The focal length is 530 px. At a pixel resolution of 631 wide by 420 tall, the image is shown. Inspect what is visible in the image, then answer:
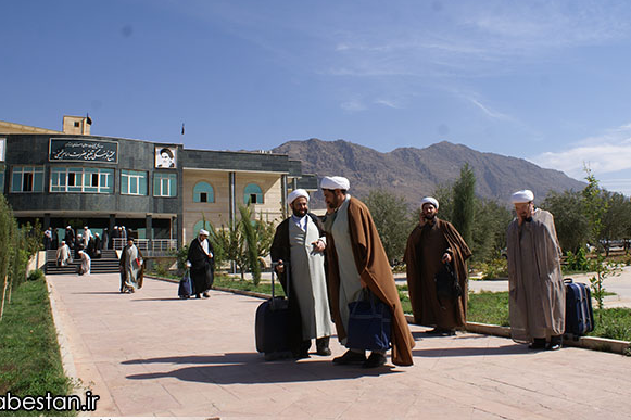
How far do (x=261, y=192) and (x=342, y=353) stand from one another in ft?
132

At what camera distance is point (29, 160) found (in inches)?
1445

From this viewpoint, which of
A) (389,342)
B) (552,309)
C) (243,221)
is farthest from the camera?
(243,221)

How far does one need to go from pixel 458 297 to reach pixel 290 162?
40.7 meters

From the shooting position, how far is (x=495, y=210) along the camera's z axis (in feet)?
118

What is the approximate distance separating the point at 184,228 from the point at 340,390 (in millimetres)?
39712

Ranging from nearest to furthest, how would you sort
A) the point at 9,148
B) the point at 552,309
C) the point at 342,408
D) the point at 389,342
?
1. the point at 342,408
2. the point at 389,342
3. the point at 552,309
4. the point at 9,148

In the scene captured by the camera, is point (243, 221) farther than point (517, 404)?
Yes

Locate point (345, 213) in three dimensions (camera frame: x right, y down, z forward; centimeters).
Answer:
(28, 3, 496)

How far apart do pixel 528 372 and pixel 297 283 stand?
2.27 m

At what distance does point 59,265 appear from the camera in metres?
30.6

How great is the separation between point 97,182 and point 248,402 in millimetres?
36788

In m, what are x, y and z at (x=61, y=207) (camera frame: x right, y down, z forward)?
(-17.27, -0.15, 36.41)

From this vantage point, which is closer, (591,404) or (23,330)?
(591,404)

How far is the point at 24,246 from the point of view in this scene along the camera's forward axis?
17.0 m

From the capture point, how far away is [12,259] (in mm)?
13653

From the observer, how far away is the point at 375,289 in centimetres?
471

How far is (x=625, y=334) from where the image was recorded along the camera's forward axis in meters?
5.80

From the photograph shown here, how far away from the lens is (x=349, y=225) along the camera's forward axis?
492 centimetres

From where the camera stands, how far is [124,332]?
7558 mm

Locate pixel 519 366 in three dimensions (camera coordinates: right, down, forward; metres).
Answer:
(1.89, 1.45, 4.97)

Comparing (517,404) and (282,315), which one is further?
(282,315)

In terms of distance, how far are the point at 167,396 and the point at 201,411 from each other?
1.67 feet
